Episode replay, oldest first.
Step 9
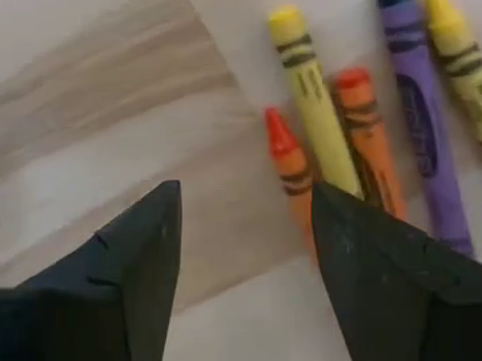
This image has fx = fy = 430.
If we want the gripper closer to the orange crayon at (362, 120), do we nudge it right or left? Right
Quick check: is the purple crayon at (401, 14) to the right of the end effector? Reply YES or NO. YES
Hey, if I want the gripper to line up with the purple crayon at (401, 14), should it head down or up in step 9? Up
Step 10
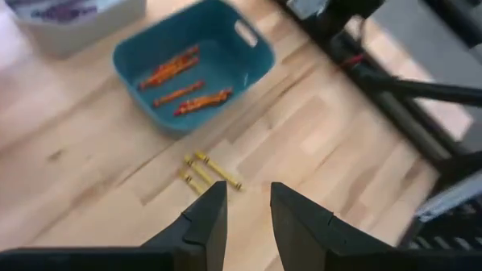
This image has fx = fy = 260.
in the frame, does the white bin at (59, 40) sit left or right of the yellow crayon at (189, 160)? Left
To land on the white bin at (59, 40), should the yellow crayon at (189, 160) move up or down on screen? Up
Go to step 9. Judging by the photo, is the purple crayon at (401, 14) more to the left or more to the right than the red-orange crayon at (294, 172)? Right
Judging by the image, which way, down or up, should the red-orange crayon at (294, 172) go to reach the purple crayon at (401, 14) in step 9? Up
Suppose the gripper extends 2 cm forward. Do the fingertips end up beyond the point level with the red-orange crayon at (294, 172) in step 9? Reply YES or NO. YES
